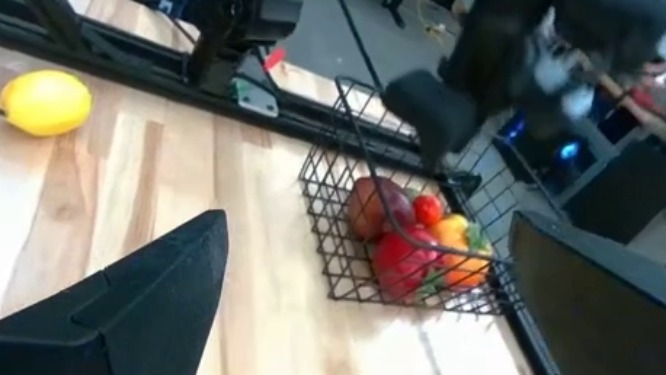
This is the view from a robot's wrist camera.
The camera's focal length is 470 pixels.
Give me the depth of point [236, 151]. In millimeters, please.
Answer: It's 512 millimeters away.
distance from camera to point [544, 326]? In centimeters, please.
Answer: The camera is 9.5 centimeters from point [544, 326].
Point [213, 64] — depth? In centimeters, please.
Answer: The depth is 49.5 centimeters.
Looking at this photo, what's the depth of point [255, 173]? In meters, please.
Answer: Roughly 0.504 meters from the viewpoint.
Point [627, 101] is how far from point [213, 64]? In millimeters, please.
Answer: It comes to 3037 millimeters.
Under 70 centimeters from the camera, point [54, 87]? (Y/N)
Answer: Y
